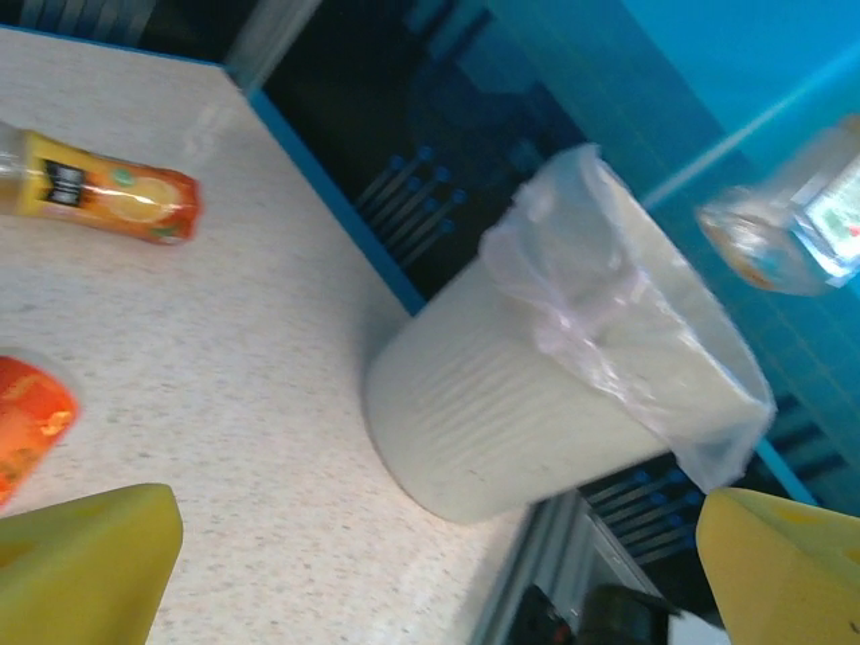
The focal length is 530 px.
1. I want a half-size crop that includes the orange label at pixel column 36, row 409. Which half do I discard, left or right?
right
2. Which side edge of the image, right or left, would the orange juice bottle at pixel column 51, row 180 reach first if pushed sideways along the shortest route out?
left
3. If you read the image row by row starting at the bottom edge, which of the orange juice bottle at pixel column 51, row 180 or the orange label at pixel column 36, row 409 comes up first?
the orange label
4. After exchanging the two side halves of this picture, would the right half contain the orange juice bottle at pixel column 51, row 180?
yes
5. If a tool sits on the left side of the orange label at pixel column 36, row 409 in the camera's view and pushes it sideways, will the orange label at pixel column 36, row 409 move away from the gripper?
no
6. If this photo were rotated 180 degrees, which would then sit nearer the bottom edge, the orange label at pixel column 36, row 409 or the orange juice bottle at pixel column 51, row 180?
the orange juice bottle
